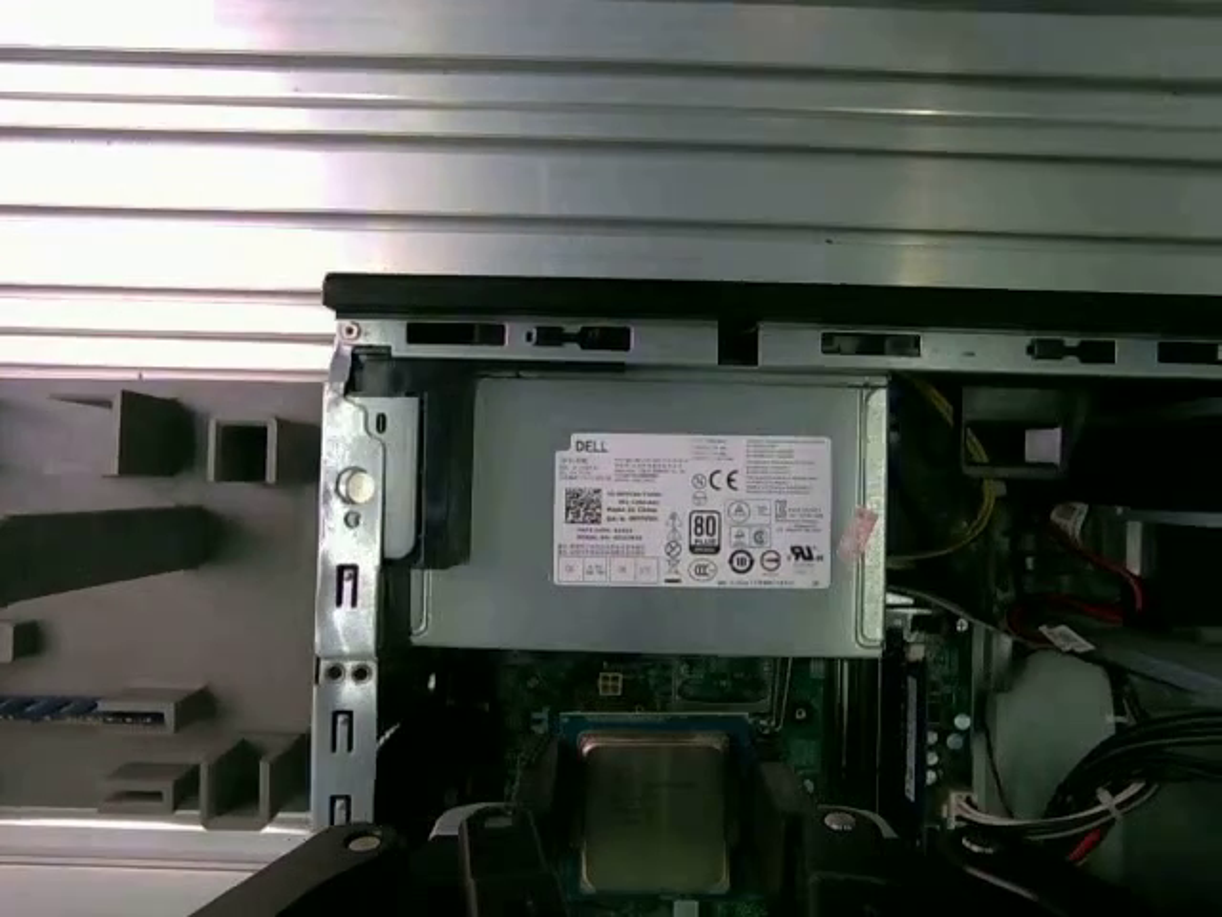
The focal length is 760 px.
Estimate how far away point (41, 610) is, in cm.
36.4
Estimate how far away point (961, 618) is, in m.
0.346
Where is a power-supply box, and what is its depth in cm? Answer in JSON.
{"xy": [650, 505], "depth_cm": 21.2}
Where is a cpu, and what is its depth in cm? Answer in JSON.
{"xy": [653, 812], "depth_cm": 14.7}
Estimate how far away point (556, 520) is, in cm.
21.2
